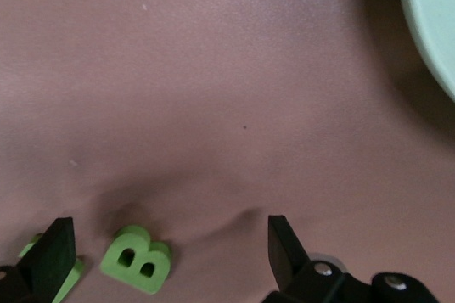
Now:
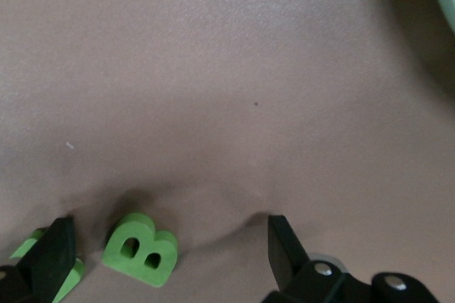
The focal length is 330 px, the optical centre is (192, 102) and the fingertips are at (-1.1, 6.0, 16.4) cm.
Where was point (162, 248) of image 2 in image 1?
[156, 258]
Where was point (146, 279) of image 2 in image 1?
[141, 287]
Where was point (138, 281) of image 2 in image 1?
[134, 288]
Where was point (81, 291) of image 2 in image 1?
[81, 296]
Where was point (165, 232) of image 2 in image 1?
[159, 243]
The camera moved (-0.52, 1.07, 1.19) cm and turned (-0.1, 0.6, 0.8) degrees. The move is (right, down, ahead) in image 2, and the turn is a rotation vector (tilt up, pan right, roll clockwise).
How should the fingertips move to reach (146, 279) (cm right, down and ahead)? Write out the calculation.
In image 1: (141, 287)
Lens distortion: small
Without the rotation = (141, 287) rotated by (0.1, -0.6, -0.8) degrees = (140, 287)
Shift in y = 287 - 279 = 8 px, too small to triangulate
Estimated depth: about 14.4 cm
Right of the camera = (x - centre x) * depth / focal length = (146 - 192) * 14.4 / 330 = -2.0 cm
Down from the camera = (y - centre y) * depth / focal length = (279 - 102) * 14.4 / 330 = 7.7 cm
Offset = (right, down, depth) - fingertips = (-2.0, 7.7, 14.4) - (-1.1, 6.0, 16.4) = (-0.9, 1.7, -2.0) cm
If I closed now, would that point be between the fingertips? maybe
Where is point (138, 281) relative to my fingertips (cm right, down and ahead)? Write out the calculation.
In image 1: (134, 288)
Lens distortion: small
Without the rotation = (134, 288) rotated by (0.1, -0.6, -0.8) degrees = (133, 288)
Shift in y = 288 - 281 = 7 px, too small to triangulate
Estimated depth: about 15.3 cm
Right of the camera = (x - centre x) * depth / focal length = (138 - 192) * 15.3 / 330 = -2.5 cm
Down from the camera = (y - centre y) * depth / focal length = (281 - 102) * 15.3 / 330 = 8.3 cm
Offset = (right, down, depth) - fingertips = (-2.5, 8.3, 15.3) - (-1.1, 6.0, 16.4) = (-1.4, 2.3, -1.1) cm
If I closed now, would that point be between the fingertips? no
